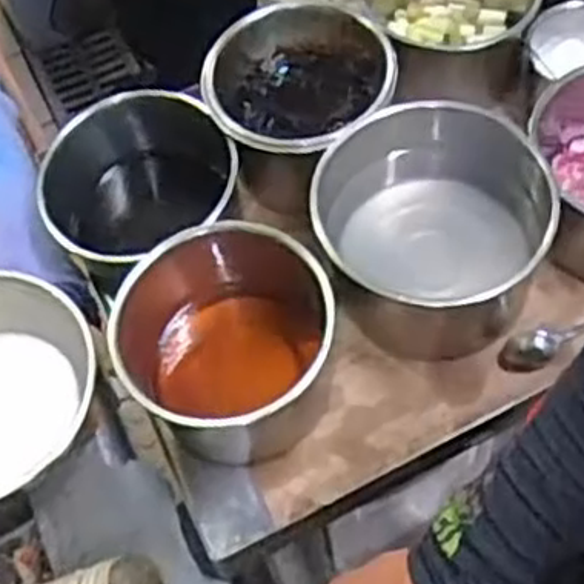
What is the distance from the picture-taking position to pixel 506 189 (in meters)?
0.790

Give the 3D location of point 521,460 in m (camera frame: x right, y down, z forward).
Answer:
(0.115, 0.083, 0.507)

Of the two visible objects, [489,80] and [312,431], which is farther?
[489,80]

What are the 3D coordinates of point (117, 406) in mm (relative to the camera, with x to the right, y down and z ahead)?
(-134, 87, 776)

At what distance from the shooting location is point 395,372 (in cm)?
79.8

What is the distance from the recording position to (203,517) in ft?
2.465

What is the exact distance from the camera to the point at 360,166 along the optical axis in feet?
2.580

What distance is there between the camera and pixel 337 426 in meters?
0.763

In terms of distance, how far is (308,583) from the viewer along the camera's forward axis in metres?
1.225

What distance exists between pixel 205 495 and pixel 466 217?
0.300 meters

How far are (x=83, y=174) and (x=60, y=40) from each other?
1.189m

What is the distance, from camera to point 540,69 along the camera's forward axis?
2.801ft

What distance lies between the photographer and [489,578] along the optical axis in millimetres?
512

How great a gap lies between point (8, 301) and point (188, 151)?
0.711 feet

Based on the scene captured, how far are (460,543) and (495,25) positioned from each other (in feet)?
1.834

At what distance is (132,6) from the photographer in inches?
59.38

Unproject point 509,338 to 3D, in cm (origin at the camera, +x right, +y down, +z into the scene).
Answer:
(17.2, 3.6, 79.4)

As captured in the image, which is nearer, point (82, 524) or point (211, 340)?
point (82, 524)

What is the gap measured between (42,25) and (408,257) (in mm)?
1344

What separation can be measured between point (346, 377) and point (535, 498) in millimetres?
298
